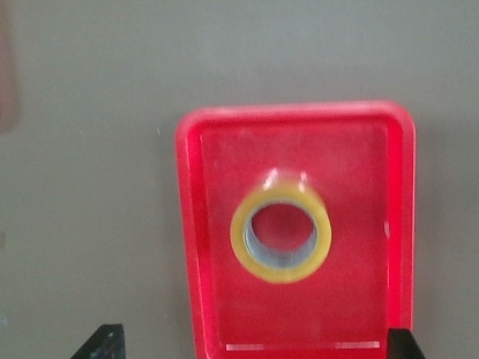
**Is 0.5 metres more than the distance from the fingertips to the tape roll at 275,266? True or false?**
true

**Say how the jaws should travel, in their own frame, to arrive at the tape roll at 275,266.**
0.002 metres to the left, 0.082 metres down, 0.338 metres forward

